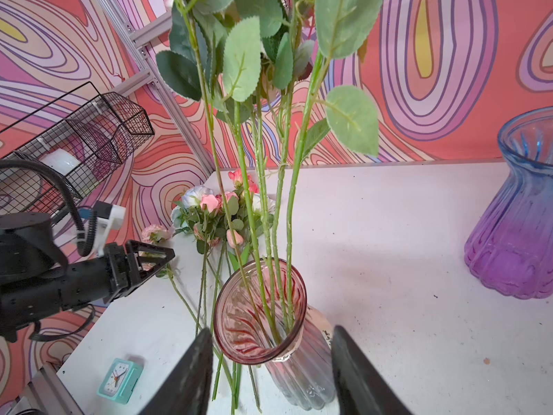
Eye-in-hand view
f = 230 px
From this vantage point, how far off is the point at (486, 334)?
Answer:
~0.323 m
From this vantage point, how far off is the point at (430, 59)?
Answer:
~0.467 m
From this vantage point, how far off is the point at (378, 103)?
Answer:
~0.557 m
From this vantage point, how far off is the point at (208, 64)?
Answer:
~0.168 m
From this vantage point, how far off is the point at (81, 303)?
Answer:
~0.300 m
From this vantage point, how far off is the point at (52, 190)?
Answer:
~0.549 m
